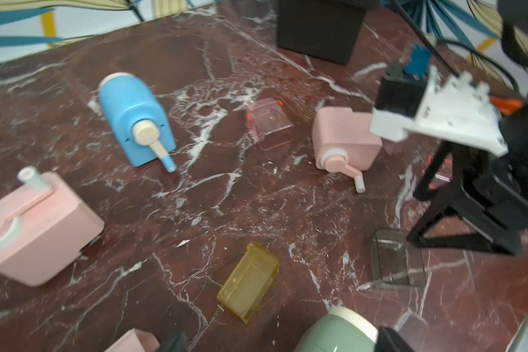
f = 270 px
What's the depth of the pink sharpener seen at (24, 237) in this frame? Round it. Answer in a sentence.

From the viewpoint of this photo, the pink sharpener seen at (24, 237) is 0.22 metres away.

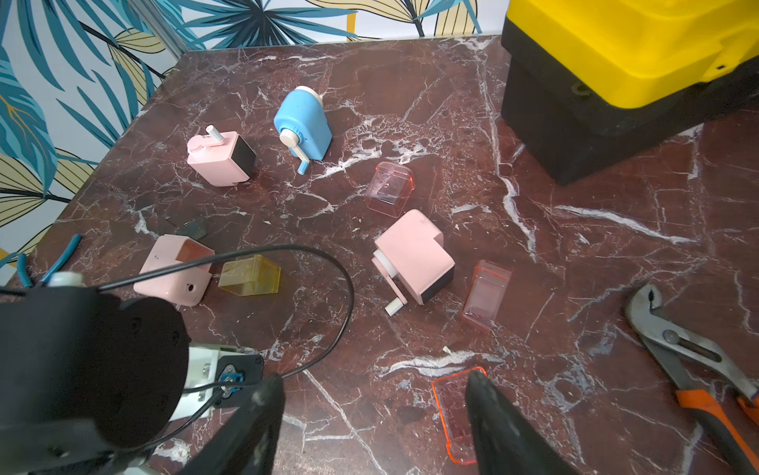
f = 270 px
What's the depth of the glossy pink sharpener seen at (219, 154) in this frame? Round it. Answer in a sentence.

From the viewpoint of this photo, the glossy pink sharpener seen at (219, 154) is 0.40 metres away.

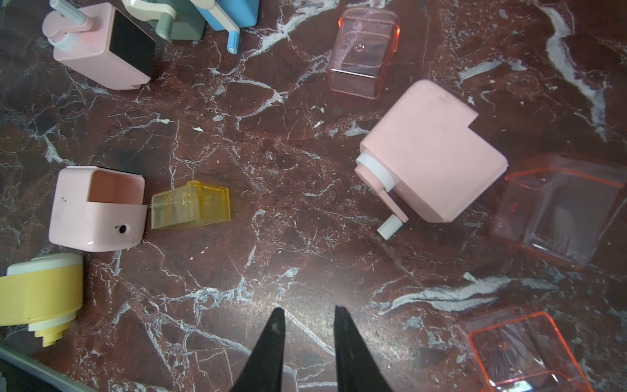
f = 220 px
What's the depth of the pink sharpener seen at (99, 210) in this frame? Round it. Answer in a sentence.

From the viewpoint of this photo, the pink sharpener seen at (99, 210) is 0.21 metres away.

